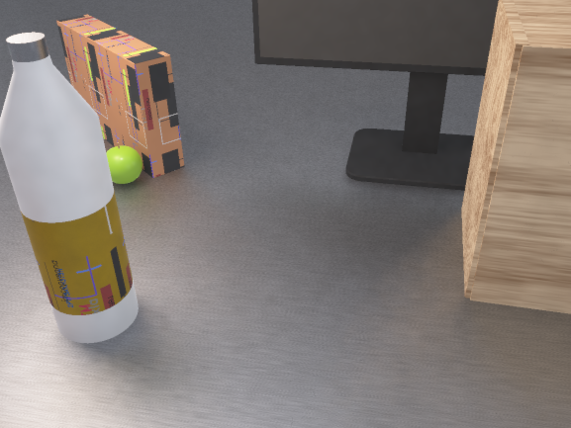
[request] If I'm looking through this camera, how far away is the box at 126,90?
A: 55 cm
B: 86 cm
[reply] B
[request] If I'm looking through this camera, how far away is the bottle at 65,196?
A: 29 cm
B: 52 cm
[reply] B
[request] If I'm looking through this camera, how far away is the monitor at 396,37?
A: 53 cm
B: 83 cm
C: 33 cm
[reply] B
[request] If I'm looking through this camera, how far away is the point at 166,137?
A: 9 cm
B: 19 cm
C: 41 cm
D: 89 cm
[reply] D
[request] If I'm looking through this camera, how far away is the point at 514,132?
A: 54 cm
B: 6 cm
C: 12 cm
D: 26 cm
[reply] A
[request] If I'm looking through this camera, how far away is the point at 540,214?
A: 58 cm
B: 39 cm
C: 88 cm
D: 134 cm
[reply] A
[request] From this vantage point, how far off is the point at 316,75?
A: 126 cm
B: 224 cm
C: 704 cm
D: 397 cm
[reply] A
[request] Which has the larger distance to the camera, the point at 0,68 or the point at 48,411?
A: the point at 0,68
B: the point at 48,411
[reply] A
